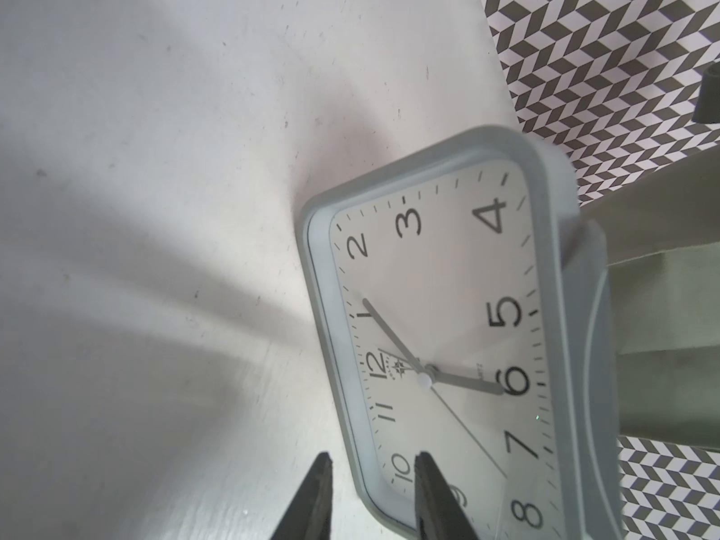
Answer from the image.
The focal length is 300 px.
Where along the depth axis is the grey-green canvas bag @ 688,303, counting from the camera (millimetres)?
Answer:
roughly 277 millimetres
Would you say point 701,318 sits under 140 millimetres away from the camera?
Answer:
no
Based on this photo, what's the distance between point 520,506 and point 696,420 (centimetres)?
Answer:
roughly 31 centimetres
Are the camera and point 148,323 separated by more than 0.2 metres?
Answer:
no
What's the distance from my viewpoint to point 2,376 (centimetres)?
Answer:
roughly 6 centimetres
